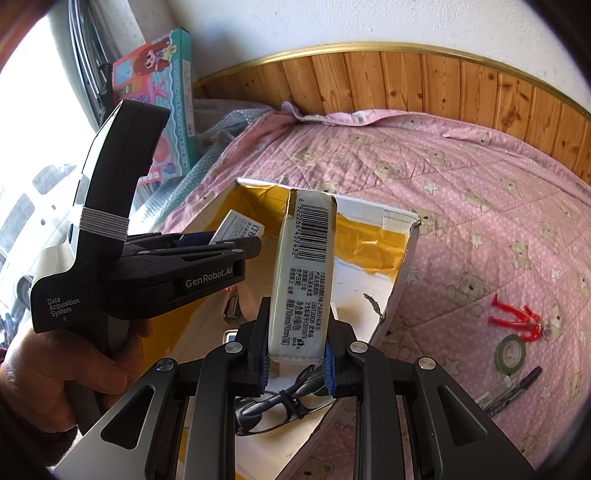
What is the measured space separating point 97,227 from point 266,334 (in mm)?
85

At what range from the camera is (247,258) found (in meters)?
0.18

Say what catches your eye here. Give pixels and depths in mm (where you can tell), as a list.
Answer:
- box (402,266): 147 mm
- black marker (514,387)
- gold tissue pack (306,273): 87 mm
- black cable (280,398)

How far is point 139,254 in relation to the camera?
3.91 inches

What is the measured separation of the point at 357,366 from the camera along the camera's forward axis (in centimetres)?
7.0

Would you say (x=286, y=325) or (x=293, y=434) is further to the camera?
(x=293, y=434)

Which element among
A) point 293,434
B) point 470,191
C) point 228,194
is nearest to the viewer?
point 293,434

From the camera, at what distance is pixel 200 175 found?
1.781ft

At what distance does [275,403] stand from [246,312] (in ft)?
0.38

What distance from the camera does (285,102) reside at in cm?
57.6

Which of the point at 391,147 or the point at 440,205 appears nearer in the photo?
the point at 440,205

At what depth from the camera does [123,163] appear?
0.07 meters

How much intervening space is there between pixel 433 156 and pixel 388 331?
0.36 meters

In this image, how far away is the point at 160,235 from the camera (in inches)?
6.74

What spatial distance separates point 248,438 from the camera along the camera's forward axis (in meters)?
0.18

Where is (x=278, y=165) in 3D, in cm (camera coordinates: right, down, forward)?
(-3.0, -16.6, 45.7)

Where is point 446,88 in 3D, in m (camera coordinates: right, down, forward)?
(0.337, -0.341, 0.322)

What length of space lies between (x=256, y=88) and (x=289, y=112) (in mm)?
152
